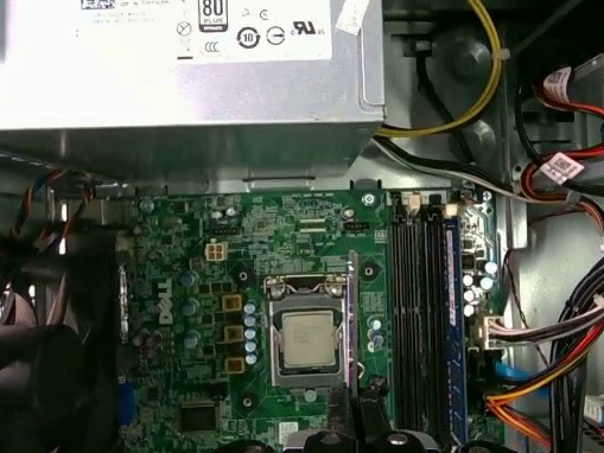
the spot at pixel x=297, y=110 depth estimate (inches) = 5.6
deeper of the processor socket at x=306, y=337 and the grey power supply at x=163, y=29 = processor socket
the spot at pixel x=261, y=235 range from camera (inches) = 11.1
